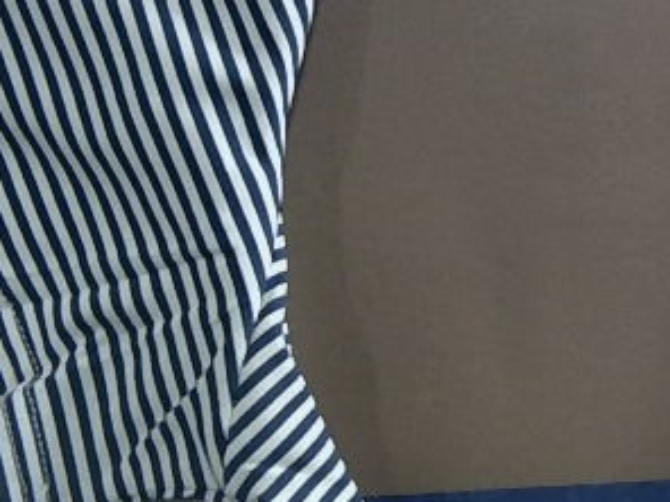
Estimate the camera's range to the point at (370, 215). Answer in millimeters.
290 mm.
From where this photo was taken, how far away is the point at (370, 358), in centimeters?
28.8 cm.
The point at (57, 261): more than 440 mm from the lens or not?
No.
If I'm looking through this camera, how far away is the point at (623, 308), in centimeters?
27.8 cm.
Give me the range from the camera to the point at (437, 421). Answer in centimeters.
28.4 cm.
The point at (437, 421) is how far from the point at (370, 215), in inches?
2.4 in.
